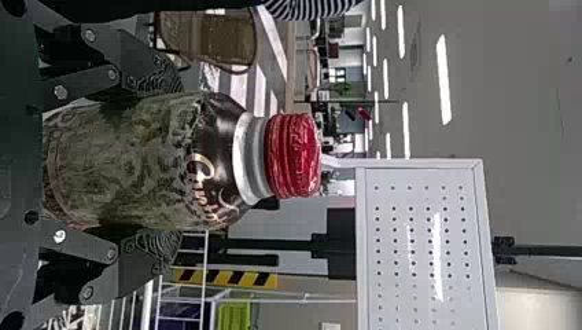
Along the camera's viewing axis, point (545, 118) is 2.24 metres out.
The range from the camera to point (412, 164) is 0.47 metres.
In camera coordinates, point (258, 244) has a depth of 1.37 metres.
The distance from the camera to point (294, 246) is 1.34 metres.
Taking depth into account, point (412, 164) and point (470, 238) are 0.14 metres apart.
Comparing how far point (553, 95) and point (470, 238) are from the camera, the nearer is point (470, 238).
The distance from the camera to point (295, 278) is 2.04 metres.
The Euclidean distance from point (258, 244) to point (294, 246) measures 0.17 metres.
